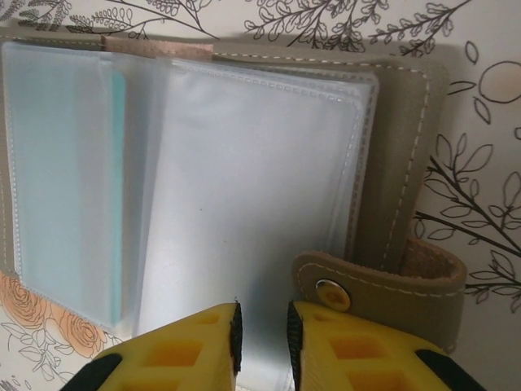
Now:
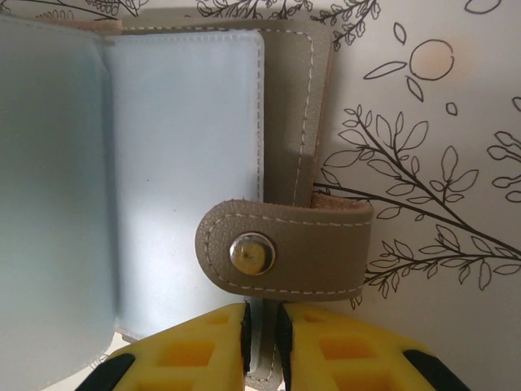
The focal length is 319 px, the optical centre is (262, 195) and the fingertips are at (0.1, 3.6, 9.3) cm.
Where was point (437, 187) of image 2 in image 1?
[496, 213]
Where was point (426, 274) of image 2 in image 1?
[475, 299]
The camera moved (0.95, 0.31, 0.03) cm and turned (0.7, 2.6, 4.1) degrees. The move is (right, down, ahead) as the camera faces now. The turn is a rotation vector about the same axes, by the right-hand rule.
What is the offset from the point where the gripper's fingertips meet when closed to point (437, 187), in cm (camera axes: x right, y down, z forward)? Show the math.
Match in image 1: (496, 213)
Lens distortion: small
Without the rotation = (496, 213) rotated by (-0.7, -2.6, -4.1) degrees = (475, 201)
Parallax in x = 475 - 437 = 38 px
Pixels from centre = 475 - 262 = 213 px
Depth = (focal length * move right - pixels from centre * move ahead) / parallax = (319 * 0.95 - 213 * 0.03) / 38 = (303.05 - 6.39) / 38 = 296.66 / 38 = 7.8 cm
Right of the camera = (x - centre x) * depth / focal length = (437 - 262) * 7.8 / 319 = 4.3 cm
Down from the camera = (y - centre y) * depth / focal length = (187 - 195) * 7.8 / 319 = -0.2 cm
From the fingertips = (right, down, depth) - fingertips = (4.3, -0.2, 7.8) - (0.1, 3.6, 9.3) = (4.2, -3.8, -1.5) cm
If I closed now, would that point be between the fingertips? no
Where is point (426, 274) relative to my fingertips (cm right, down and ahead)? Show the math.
Match in image 1: (475, 299)
Lens distortion: small
Without the rotation = (475, 299) rotated by (-0.7, -2.6, -4.1) degrees = (462, 286)
Parallax in x = 462 - 426 = 36 px
Pixels from centre = 462 - 262 = 200 px
Depth = (focal length * move right - pixels from centre * move ahead) / parallax = (319 * 0.95 - 200 * 0.03) / 36 = (303.05 - 6) / 36 = 297.05 / 36 = 8.3 cm
Right of the camera = (x - centre x) * depth / focal length = (426 - 262) * 8.3 / 319 = 4.3 cm
Down from the camera = (y - centre y) * depth / focal length = (274 - 195) * 8.3 / 319 = 2.1 cm
From the fingertips = (right, down, depth) - fingertips = (4.3, 2.1, 8.3) - (0.1, 3.6, 9.3) = (4.2, -1.5, -1.0) cm
If I closed now, would that point be between the fingertips? maybe
